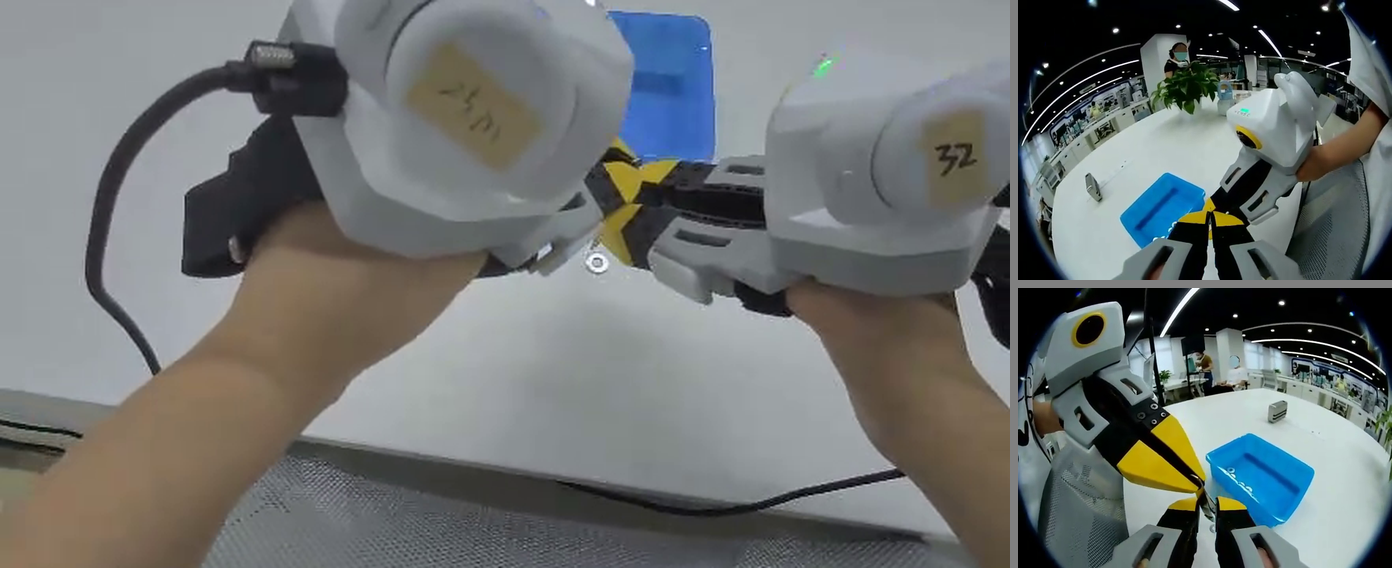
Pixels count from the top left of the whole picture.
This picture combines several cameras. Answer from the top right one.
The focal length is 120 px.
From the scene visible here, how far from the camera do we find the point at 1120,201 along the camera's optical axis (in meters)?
0.279

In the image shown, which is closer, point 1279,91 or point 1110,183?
point 1279,91

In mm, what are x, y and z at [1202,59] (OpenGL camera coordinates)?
(-384, 3856, -4159)

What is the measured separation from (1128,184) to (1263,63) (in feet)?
19.143

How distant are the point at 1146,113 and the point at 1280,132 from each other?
12.510 ft

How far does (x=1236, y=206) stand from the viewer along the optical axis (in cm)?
12.6

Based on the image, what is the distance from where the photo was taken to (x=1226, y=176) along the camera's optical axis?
0.517 ft

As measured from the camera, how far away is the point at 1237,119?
0.094 meters

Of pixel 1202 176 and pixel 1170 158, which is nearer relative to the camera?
pixel 1202 176

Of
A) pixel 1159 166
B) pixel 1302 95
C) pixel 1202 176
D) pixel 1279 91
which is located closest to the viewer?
pixel 1302 95

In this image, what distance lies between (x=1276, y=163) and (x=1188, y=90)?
1.818ft

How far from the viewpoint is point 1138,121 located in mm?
906

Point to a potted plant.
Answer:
(1188, 87)

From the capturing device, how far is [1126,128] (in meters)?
0.836

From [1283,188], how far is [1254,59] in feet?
18.941

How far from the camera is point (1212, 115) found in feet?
2.338

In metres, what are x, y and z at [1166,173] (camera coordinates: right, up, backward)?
(-0.110, -0.056, -0.283)

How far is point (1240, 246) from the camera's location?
5.0cm
